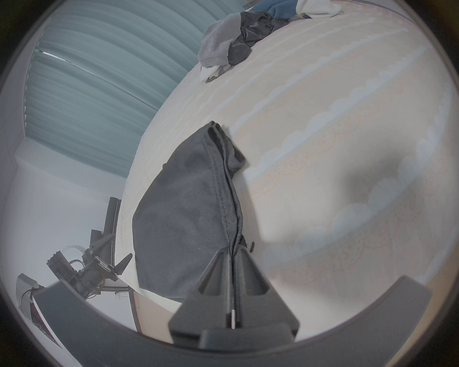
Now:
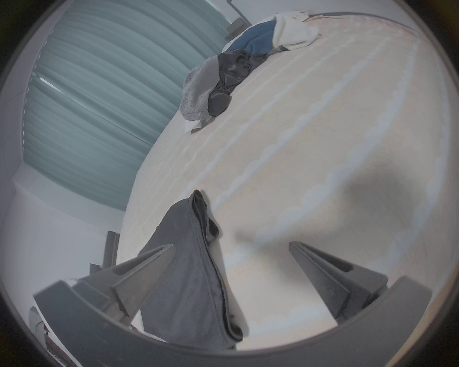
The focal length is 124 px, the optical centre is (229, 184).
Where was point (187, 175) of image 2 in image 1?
[202, 114]
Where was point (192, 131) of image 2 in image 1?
[208, 80]
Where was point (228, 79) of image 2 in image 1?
[249, 34]
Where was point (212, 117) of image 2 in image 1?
[231, 66]
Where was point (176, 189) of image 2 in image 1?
[188, 129]
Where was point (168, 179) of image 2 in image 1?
[178, 125]
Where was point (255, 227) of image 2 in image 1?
[283, 134]
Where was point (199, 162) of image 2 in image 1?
[216, 100]
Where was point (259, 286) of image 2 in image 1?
[290, 193]
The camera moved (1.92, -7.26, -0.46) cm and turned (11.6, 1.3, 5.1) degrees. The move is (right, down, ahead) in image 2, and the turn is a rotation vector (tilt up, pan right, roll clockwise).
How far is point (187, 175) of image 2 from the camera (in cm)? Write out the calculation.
Match in image 1: (202, 114)
Lens distortion: too large to triangulate
Estimated depth ≈ 26.5 cm
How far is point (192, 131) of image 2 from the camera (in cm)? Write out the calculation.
Match in image 1: (208, 80)
Lens distortion: too large to triangulate
Estimated depth ≈ 37.1 cm
